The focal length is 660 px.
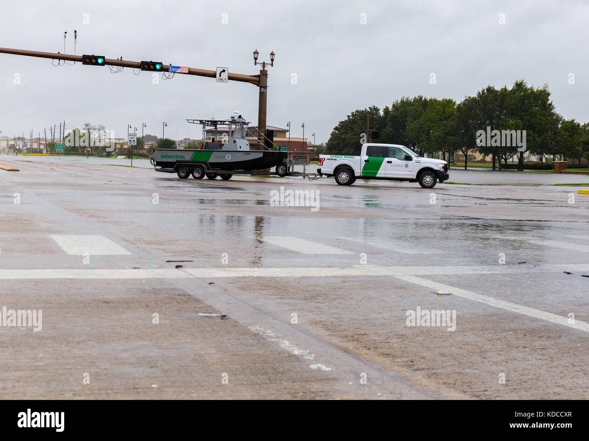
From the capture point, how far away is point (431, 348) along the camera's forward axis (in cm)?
450

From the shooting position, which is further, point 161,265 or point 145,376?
point 161,265

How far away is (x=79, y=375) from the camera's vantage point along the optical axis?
369cm

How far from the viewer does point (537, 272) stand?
7.66 meters

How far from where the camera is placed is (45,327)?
15.4 feet

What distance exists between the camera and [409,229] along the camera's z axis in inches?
476

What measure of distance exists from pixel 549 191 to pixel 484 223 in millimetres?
17448

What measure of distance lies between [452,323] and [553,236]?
276 inches

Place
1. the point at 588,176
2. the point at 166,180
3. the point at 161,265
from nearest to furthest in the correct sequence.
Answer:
the point at 161,265 < the point at 166,180 < the point at 588,176

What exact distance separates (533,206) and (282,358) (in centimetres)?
1634

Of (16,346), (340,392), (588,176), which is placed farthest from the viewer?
(588,176)

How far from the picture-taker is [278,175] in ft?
123

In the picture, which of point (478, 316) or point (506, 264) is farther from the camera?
point (506, 264)

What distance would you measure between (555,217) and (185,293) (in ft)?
38.3

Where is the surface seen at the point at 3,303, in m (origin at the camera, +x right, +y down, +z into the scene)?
(-2.35, 0.67, 5.37)

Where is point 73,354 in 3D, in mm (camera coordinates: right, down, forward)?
(-1366, 825, 4098)

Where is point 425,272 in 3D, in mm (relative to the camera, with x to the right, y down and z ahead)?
(1466, 586, 7417)

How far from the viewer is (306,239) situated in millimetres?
10148

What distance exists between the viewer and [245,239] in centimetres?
1002

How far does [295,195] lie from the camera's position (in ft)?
69.4

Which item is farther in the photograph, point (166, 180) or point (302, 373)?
point (166, 180)

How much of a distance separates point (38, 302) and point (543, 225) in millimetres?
10691
